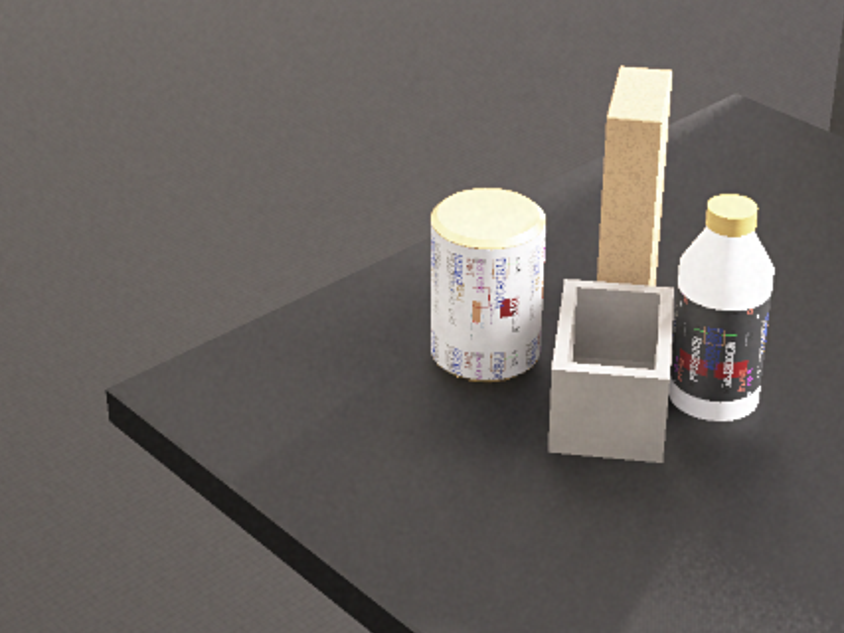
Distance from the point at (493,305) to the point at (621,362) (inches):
4.1
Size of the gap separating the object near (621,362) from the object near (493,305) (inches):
0.5
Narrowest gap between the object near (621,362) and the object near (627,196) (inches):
0.2
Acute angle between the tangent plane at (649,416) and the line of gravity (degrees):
0
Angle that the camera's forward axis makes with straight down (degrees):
57
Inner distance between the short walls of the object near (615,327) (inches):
3.4
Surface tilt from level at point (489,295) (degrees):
90
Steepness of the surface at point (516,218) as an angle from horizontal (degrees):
0
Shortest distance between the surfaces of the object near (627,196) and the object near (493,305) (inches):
1.4
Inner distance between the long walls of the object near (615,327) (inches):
2.1
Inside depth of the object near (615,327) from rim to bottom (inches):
2.2
